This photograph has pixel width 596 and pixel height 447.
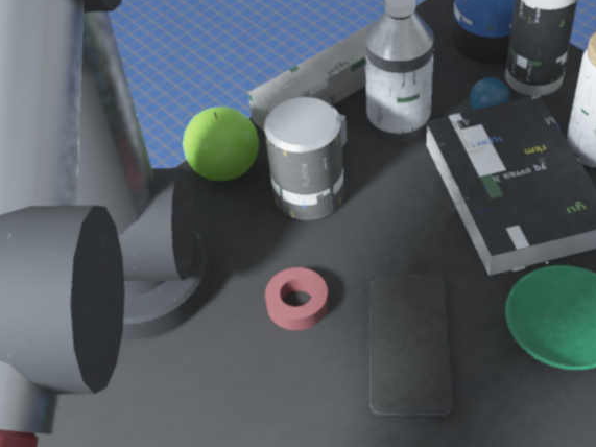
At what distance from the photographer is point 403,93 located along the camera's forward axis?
3.272 feet

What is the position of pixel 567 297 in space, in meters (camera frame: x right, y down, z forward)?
(0.253, 0.069, 0.906)

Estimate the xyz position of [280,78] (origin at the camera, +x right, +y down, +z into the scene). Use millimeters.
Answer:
(-20, -161, 1067)

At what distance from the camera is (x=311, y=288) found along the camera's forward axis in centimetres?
92.2

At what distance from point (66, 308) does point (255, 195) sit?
549mm

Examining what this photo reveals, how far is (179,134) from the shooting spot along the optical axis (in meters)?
2.182

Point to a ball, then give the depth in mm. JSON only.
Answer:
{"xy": [489, 93], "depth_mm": 1037}

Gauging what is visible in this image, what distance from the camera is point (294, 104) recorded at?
0.945m

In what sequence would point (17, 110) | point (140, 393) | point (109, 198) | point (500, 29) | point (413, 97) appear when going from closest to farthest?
point (17, 110)
point (109, 198)
point (140, 393)
point (413, 97)
point (500, 29)

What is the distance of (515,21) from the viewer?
103.4 cm

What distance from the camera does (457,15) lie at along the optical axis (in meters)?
1.106

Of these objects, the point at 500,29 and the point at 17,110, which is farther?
the point at 500,29

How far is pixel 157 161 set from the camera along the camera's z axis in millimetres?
2133

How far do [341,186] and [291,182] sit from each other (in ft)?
0.209

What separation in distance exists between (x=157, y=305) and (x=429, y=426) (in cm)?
27.2

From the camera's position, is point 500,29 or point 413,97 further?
point 500,29

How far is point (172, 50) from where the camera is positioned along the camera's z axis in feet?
7.762

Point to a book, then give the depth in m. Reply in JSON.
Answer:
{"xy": [518, 186], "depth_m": 0.956}

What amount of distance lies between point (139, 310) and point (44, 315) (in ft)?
1.361
